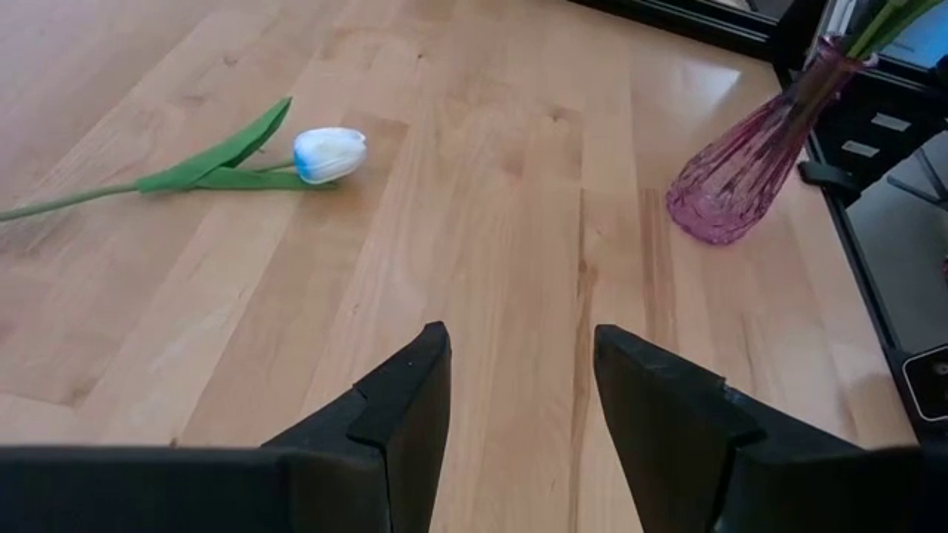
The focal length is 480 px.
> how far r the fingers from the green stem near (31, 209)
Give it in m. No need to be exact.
approx. 0.30 m
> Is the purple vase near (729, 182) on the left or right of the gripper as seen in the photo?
right
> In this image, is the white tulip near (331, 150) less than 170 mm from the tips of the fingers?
no
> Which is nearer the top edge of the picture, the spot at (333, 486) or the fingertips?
the fingertips
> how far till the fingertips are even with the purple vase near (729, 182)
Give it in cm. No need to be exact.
approx. 25 cm
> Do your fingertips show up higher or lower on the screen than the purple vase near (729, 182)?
lower
